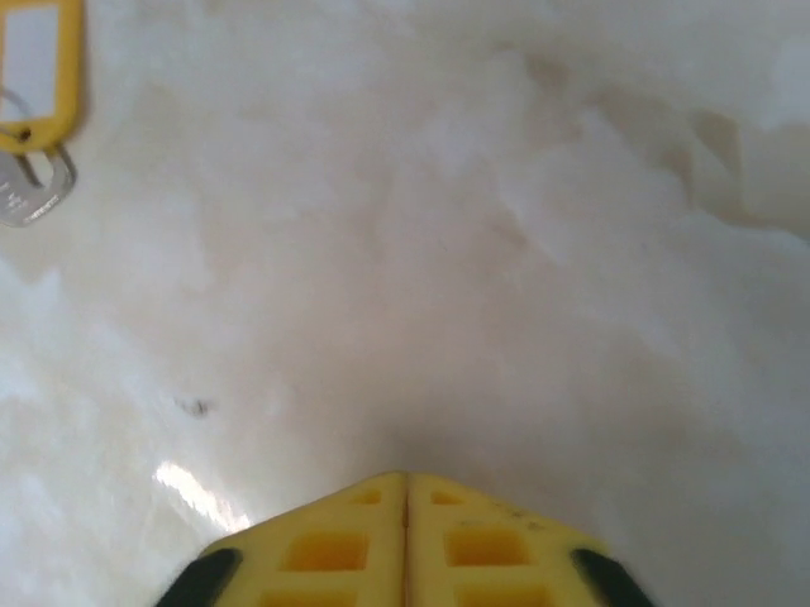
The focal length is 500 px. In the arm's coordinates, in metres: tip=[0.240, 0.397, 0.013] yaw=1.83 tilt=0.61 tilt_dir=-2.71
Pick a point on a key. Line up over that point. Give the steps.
Key: at (19, 202)
Going straight down, the gripper lands at: (410, 492)
Error right in the image ≈ -0.089 m
Error up in the image ≈ 0.062 m
Image right, in the arm's axes = (cos(yaw), sin(yaw)) = (cos(1.83), sin(1.83)) = (-0.256, 0.967)
Image up, in the arm's axes = (-sin(yaw), cos(yaw)) = (-0.967, -0.256)
Move = error right · image right + error up · image up = -0.089 · (-0.256, 0.967) + 0.062 · (-0.967, -0.256) = (-0.037, -0.102) m
Target = tip + move = (0.240, 0.397) + (-0.037, -0.102) = (0.203, 0.295) m
Distance to move = √((-0.037)² + (-0.102)²) = 0.109 m
Lined up before moving (within 0.02 m)? 0.109 ≥ 0.02, so no
